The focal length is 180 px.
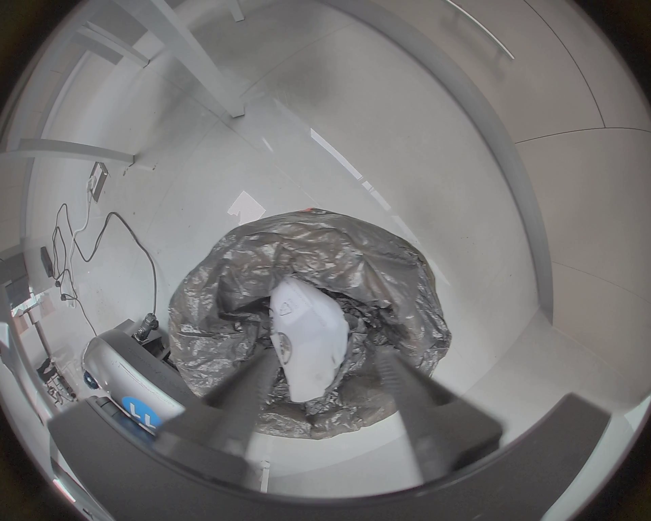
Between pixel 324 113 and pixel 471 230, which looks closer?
pixel 324 113

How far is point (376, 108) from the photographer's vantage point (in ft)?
0.954

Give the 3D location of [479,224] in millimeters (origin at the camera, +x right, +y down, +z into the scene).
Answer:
(403, -93, 363)

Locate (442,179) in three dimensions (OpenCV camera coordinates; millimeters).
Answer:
(266, -183, 333)

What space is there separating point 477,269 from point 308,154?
20.20 inches

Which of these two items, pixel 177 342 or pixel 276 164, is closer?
pixel 177 342

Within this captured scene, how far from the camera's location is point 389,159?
1.045 ft

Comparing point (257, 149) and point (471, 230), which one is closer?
point (257, 149)

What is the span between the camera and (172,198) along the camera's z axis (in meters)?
0.305

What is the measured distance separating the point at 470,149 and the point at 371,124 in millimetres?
271

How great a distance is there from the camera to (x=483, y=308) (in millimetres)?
428

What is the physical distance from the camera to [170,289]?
353 mm

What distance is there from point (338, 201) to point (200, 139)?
13.10 inches

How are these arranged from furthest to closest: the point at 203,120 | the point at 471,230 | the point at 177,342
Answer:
the point at 471,230 > the point at 203,120 > the point at 177,342

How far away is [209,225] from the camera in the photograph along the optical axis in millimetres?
327

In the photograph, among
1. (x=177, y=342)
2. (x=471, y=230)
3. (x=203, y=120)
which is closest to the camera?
(x=177, y=342)

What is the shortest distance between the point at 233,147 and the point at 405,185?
36.3 centimetres

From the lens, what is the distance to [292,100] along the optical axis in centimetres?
27.8

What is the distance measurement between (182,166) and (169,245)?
18.3 cm

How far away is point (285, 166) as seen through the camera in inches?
12.25

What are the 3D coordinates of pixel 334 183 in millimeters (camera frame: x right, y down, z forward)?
(18, -148, 325)

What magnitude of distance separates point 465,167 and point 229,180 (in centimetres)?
54.0

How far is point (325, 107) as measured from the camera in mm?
286
